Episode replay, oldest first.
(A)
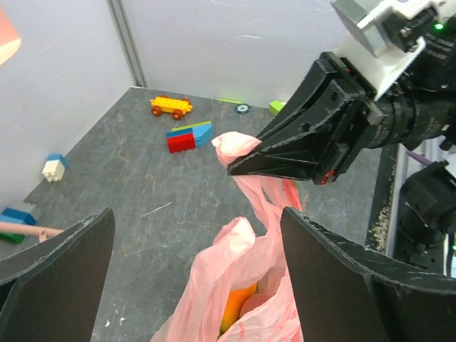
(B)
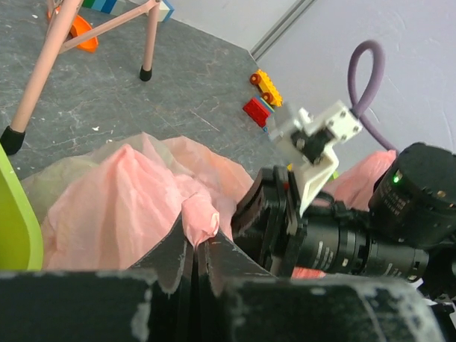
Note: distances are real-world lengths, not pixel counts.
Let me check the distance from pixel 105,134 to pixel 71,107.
Pixel 105,134 and pixel 71,107 sit about 2.1 in from each other.
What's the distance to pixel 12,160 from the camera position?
Pixel 12,160 sits 12.1 in from the camera.
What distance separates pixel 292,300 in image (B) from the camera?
Relative to the camera, pixel 292,300 in image (B) sits at a depth of 1.3 in.
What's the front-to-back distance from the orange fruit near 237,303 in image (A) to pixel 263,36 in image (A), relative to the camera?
Behind the orange fruit near 237,303 in image (A), at a greater camera distance, sits pixel 263,36 in image (A), by 12.0 in.
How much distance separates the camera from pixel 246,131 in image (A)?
The camera's distance to pixel 246,131 in image (A) comes out to 31.0 in.
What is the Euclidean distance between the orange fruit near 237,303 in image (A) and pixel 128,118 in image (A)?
The distance of the orange fruit near 237,303 in image (A) from pixel 128,118 in image (A) is about 23.6 in.
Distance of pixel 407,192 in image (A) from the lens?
The estimated depth of pixel 407,192 in image (A) from the camera is 19.7 in.
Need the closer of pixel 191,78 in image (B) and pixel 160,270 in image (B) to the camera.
Looking at pixel 191,78 in image (B) and pixel 160,270 in image (B), what sits nearer the lens is pixel 160,270 in image (B).
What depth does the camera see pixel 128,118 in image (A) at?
From the lens, pixel 128,118 in image (A) is about 34.0 in away.
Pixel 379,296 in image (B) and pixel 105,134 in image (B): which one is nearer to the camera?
Of pixel 379,296 in image (B) and pixel 105,134 in image (B), nearest the camera position is pixel 379,296 in image (B).
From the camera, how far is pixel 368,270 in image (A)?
The range from the camera to pixel 368,270 in image (A) is 3.2 in.
